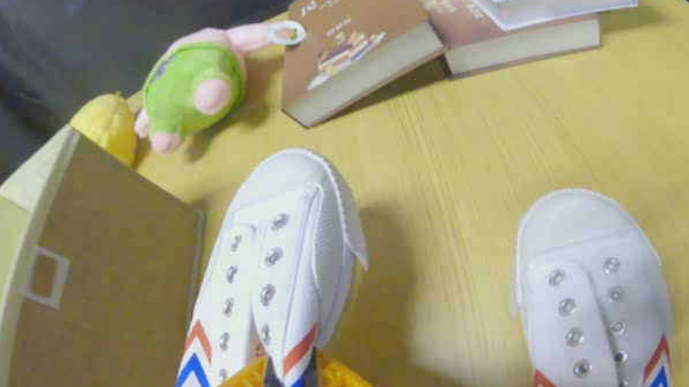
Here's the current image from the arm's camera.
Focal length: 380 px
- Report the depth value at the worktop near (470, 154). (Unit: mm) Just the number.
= 294
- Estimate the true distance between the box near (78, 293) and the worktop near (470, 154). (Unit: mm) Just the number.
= 318
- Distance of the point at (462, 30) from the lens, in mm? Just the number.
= 323
